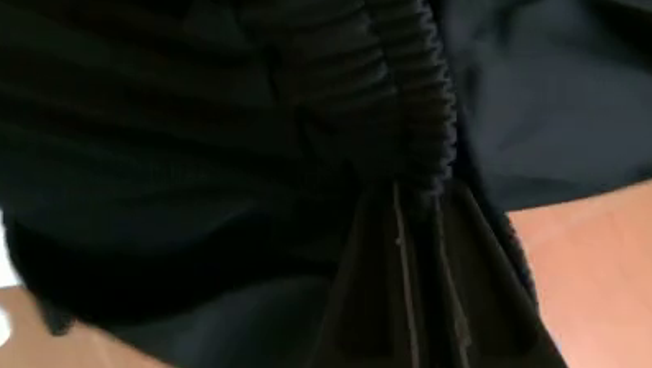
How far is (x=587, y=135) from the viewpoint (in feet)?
0.876

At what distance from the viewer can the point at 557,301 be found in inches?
51.62

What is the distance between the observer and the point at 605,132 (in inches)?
10.49

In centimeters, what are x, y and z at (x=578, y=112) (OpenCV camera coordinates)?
(12.6, -3.6, 25.7)

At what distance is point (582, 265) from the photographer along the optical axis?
1.336 m

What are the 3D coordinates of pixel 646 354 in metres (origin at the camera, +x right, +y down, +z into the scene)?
(0.826, 0.437, 1.281)

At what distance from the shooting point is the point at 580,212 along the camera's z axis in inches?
53.23

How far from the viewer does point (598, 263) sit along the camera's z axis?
4.387 feet

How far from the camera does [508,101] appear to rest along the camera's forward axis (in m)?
0.247

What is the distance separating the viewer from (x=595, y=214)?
1.366 m

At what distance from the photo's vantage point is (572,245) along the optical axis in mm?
1348
